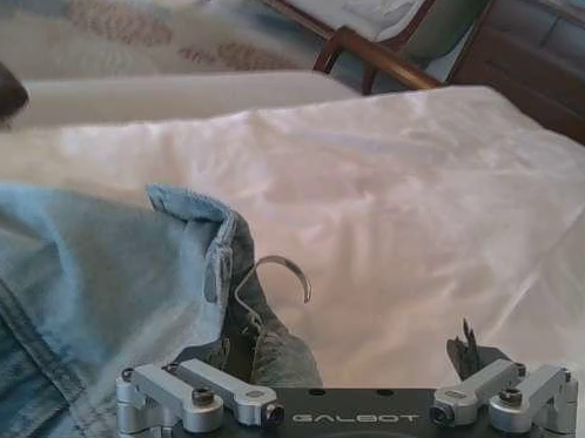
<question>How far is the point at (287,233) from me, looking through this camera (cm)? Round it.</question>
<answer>47 centimeters</answer>
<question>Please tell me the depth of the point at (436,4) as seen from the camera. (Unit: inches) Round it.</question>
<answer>100 inches</answer>
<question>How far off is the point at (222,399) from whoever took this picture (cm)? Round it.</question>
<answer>13 centimeters</answer>
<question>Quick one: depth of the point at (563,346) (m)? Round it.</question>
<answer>0.46 meters</answer>
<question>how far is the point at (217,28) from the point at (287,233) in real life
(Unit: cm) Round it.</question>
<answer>290 centimeters</answer>
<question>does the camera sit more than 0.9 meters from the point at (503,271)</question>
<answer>no</answer>
